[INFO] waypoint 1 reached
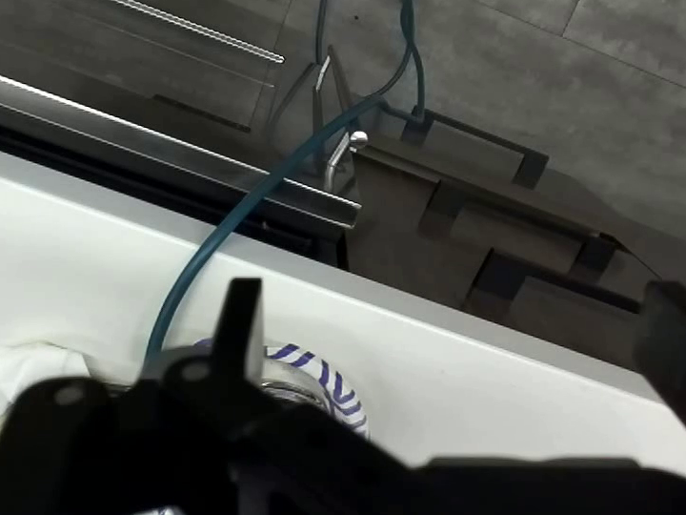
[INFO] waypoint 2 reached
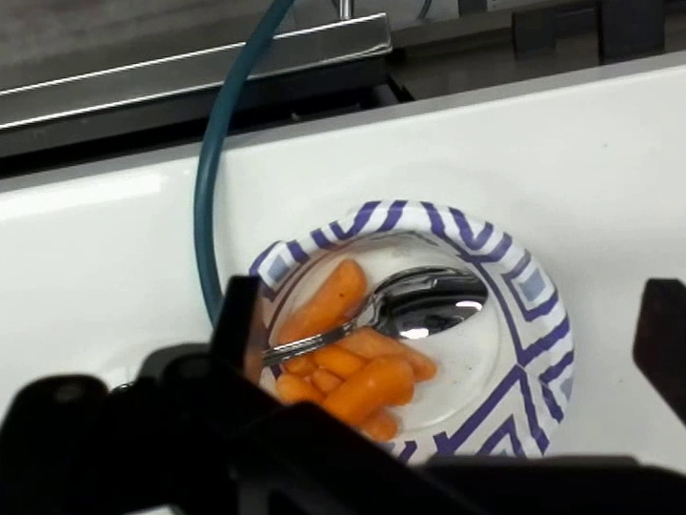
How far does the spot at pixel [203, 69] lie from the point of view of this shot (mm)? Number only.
342
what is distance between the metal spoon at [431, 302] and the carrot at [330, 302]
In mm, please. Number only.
45
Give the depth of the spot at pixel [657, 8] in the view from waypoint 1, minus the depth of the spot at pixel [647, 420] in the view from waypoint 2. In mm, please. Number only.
867
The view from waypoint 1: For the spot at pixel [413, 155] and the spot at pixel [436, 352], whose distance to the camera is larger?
spot at pixel [413, 155]
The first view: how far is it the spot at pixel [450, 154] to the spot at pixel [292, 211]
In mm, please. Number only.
615
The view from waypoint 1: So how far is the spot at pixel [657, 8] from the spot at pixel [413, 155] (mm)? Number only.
646
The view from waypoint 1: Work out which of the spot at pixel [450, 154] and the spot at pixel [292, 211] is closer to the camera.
spot at pixel [292, 211]
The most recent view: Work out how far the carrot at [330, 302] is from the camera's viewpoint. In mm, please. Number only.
310
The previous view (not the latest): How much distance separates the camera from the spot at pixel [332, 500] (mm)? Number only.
81
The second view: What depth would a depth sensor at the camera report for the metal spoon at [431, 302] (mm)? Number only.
314
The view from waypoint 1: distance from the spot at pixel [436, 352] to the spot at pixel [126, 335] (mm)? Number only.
196
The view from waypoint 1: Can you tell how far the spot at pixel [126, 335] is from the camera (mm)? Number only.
436
